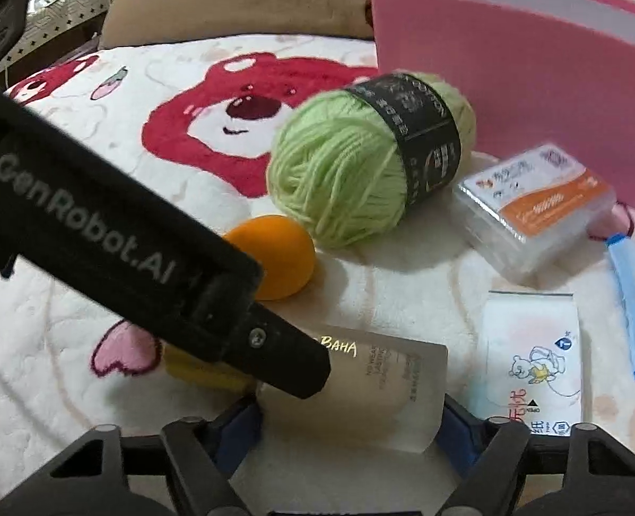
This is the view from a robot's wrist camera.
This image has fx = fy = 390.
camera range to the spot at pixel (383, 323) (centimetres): 17.0
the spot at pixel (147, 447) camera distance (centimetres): 7.7
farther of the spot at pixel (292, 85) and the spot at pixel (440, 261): spot at pixel (292, 85)
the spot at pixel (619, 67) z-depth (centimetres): 14.7
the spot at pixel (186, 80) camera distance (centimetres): 40.4
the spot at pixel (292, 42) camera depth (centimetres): 42.5
